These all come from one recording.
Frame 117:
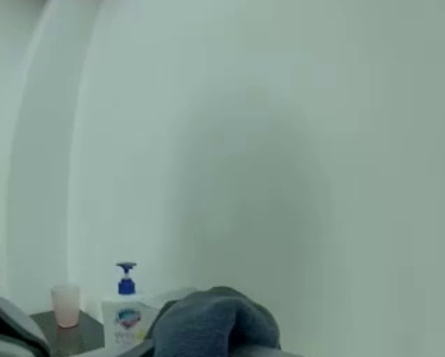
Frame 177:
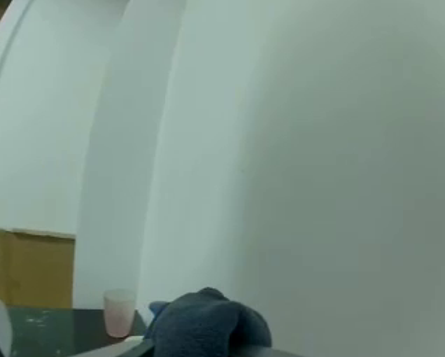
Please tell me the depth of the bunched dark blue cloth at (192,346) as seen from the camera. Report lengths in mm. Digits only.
67
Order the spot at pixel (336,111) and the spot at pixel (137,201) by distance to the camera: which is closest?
spot at pixel (336,111)
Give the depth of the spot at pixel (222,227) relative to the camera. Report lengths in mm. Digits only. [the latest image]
286
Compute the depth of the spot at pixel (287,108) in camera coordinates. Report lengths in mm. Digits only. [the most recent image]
242
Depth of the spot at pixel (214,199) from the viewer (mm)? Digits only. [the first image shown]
361
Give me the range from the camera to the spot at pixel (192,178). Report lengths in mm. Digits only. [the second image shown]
397
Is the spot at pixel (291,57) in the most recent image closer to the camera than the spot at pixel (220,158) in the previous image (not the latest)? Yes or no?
Yes
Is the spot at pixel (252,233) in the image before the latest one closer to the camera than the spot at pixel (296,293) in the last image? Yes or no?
No
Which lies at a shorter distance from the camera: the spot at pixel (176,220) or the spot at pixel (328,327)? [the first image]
spot at pixel (328,327)
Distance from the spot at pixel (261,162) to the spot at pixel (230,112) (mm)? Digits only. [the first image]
113
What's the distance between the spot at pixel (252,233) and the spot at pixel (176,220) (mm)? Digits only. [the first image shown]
149
